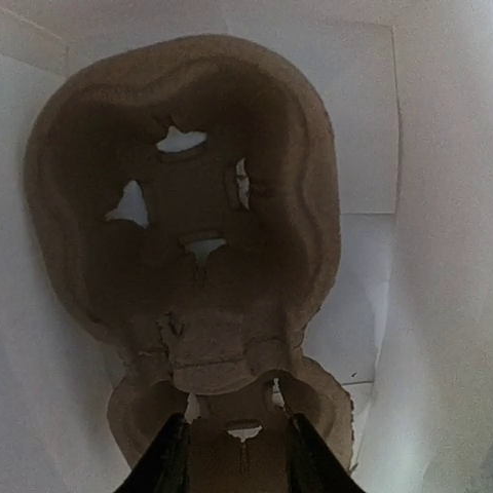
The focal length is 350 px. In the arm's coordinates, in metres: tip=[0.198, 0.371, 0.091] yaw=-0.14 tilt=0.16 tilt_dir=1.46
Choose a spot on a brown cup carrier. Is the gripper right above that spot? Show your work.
Brown cup carrier: pixel (211, 329)
Going straight down, the gripper lands at: (236, 370)
Offset right in the picture ≈ -0.008 m
Offset up in the picture ≈ 0.017 m
Picture right, in the arm's axes = (cos(yaw), sin(yaw)) = (cos(-0.14), sin(-0.14)) = (0.990, -0.140)
Picture up, in the arm's axes = (-sin(yaw), cos(yaw)) = (0.140, 0.990)
Move = offset right × picture right + offset up × picture up = -0.008 × (0.990, -0.140) + 0.017 × (0.140, 0.990) = (-0.006, 0.018) m
New position = tip + move = (0.198, 0.371) + (-0.006, 0.018) = (0.192, 0.389) m
Distance to move = √((-0.006)² + 0.018²) = 0.019 m
Lined up (within 0.02 m)? 0.019 < 0.02, so yes
